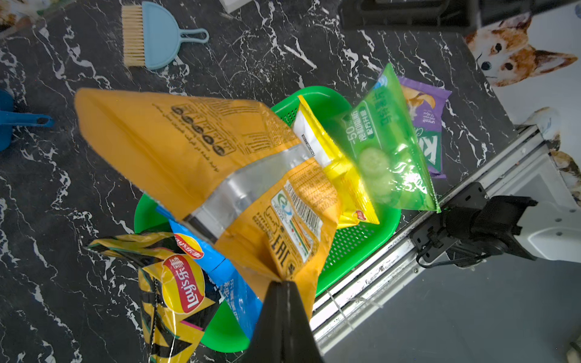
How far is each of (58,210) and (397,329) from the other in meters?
0.688

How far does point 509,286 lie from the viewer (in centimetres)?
45.4

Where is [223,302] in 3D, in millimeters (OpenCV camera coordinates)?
(-95, 186, 321)

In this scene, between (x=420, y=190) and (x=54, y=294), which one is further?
(x=54, y=294)

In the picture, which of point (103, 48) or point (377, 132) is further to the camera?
point (103, 48)

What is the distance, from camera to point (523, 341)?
1.481ft

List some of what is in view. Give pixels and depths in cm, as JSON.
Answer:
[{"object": "orange bag", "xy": [201, 150], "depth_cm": 7.9}]

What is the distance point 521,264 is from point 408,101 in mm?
437

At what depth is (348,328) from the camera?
41.0 centimetres

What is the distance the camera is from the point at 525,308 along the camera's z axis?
456mm

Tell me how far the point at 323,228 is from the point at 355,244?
221 millimetres

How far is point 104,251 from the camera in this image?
194 millimetres

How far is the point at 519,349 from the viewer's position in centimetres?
44.9

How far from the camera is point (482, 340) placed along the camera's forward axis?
440 millimetres

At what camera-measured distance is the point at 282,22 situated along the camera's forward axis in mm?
422

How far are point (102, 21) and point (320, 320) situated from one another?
689mm

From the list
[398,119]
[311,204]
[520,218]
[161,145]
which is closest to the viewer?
[161,145]

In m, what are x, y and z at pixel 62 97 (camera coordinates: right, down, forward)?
(-0.407, -0.138, 0.372)
